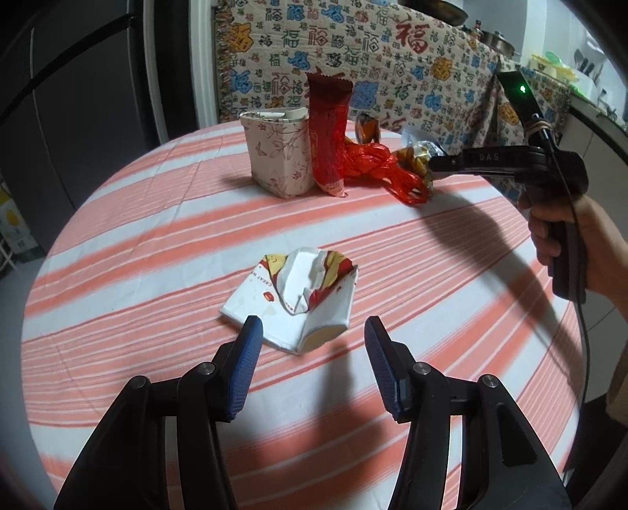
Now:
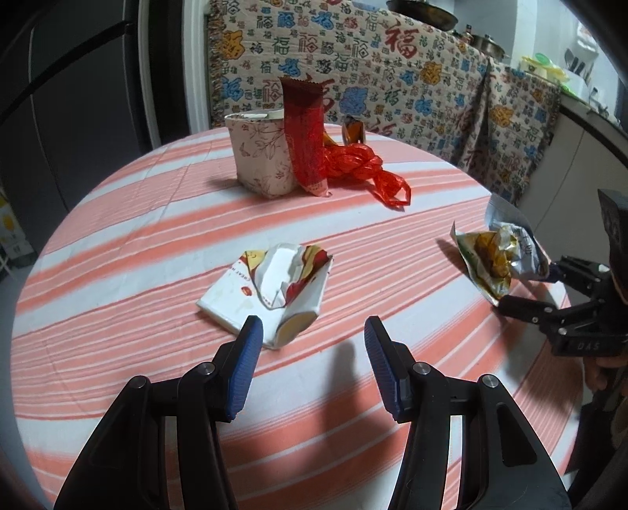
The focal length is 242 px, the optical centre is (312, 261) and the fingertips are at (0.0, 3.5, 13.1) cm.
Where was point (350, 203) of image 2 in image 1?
[367, 204]
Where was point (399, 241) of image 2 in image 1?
[416, 243]
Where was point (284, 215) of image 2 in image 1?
[302, 217]
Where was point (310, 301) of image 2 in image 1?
[338, 313]
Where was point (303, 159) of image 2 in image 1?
[325, 157]
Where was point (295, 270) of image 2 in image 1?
[316, 276]
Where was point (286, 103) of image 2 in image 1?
[313, 99]
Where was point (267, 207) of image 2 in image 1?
[283, 208]
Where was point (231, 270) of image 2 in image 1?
[252, 275]
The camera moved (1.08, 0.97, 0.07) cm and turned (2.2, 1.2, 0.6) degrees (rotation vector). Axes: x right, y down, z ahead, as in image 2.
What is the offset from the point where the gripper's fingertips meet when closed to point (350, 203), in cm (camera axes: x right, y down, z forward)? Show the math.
Same point in image 1: (367, 204)
Lens distortion: too large to triangulate
Depth by eye: about 23.4 cm
Right of the camera: about 3.8 cm
Down from the camera: about -5.7 cm
Offset = (right, down, depth) - fingertips = (3.8, -5.7, 23.4) - (0.0, 3.5, 13.1) = (3.8, -9.2, 10.3) cm
Would the fingertips close on that exact spot? no
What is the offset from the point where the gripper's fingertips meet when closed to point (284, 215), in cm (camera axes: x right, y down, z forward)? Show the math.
Same point in image 1: (302, 217)
Lens distortion: small
With the camera's turn undone = (302, 217) rotated by (-2.2, -1.2, -0.6) degrees = (297, 227)
Disparity in x = 297 - 284 = 13 px
Pixels from centre = 297 - 312 = -15 px
Depth = (focal length * move right - pixels from centre * move ahead) / disparity = (242 * 1.08 - (-15) * 0.07) / 13 = (261.36 - (-1.05)) / 13 = 262.41 / 13 = 20.2 cm
Right of the camera = (x - centre x) * depth / focal length = (284 - 312) * 20.2 / 242 = -2.3 cm
Down from the camera = (y - centre y) * depth / focal length = (215 - 261) * 20.2 / 242 = -3.8 cm
Offset = (right, down, depth) - fingertips = (-2.3, -3.8, 20.2) - (0.0, 3.5, 13.1) = (-2.3, -7.3, 7.1) cm
Would the fingertips close on that exact spot? no
